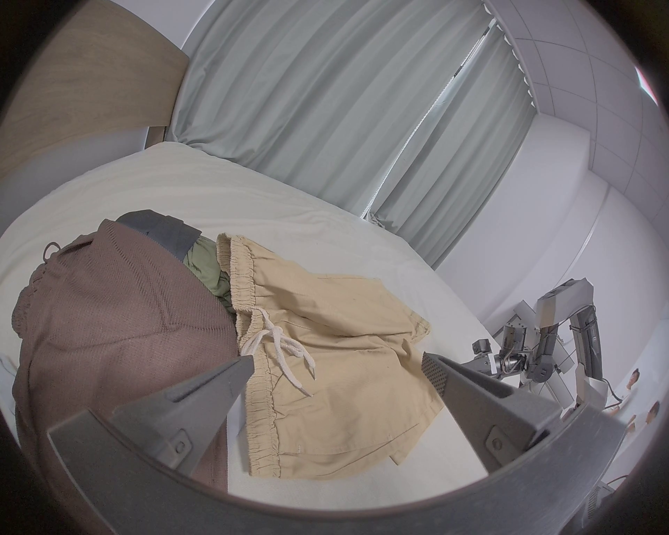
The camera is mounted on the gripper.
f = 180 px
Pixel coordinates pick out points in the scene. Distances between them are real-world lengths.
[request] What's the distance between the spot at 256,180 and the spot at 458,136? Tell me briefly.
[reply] Around 61.7 inches.
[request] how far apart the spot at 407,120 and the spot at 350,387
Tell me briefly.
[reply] Approximately 58.7 inches.
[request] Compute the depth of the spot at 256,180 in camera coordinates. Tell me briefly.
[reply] Looks like 31.3 inches.
